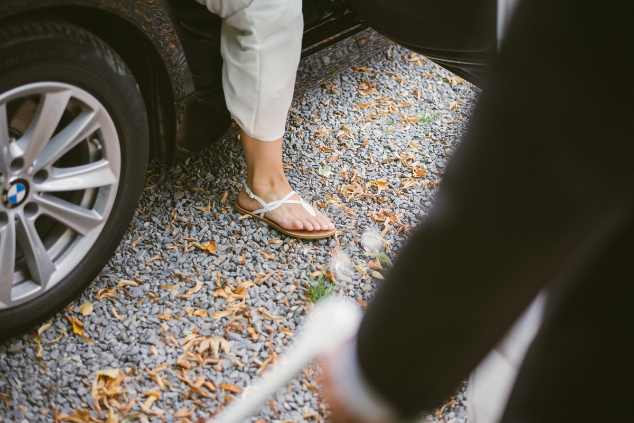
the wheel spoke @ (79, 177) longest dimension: 0.4 ft
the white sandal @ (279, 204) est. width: 0.3 ft
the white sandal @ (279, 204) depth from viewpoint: 4.5 ft
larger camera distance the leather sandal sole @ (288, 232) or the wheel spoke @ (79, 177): The leather sandal sole
